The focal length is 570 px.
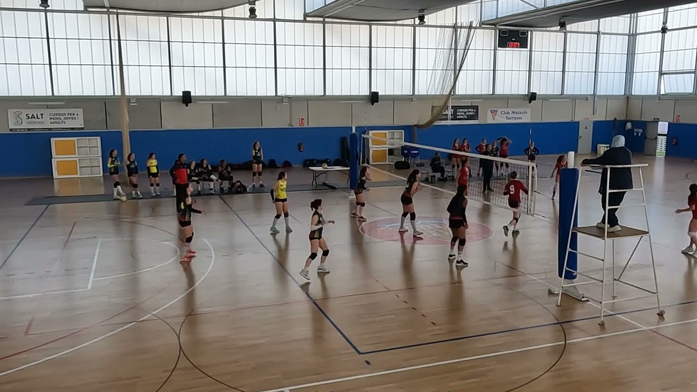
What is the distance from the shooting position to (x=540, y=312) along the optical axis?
957 cm

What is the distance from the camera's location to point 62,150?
27.6 m

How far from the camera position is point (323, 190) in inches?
902

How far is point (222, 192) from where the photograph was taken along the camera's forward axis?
22.3 m

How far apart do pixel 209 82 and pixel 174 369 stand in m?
24.7

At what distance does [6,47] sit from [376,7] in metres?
17.7

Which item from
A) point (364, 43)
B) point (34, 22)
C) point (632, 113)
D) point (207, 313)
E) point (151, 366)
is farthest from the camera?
point (632, 113)

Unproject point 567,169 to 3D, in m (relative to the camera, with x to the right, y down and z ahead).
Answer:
(3.83, -0.47, 9.91)

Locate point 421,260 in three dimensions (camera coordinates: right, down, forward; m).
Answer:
(1.64, 1.45, 12.80)

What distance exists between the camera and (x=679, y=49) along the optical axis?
3622cm

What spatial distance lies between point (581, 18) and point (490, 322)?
28.0 meters

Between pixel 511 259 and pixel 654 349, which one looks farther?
pixel 511 259

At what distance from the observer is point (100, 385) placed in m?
7.12

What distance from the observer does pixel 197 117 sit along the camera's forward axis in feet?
97.3

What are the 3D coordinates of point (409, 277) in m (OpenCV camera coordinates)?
(1.24, 1.65, 11.52)

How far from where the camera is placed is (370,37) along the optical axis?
3296 cm

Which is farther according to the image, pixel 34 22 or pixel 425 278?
pixel 34 22

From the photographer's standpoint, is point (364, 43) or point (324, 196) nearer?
point (324, 196)

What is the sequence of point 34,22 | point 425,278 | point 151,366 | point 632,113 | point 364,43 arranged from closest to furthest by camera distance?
point 151,366 < point 425,278 < point 34,22 < point 364,43 < point 632,113

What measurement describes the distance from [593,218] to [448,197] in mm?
5536

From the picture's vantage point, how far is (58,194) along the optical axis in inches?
884

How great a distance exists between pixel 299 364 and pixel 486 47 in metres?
31.7

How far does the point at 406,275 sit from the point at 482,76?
27.0m
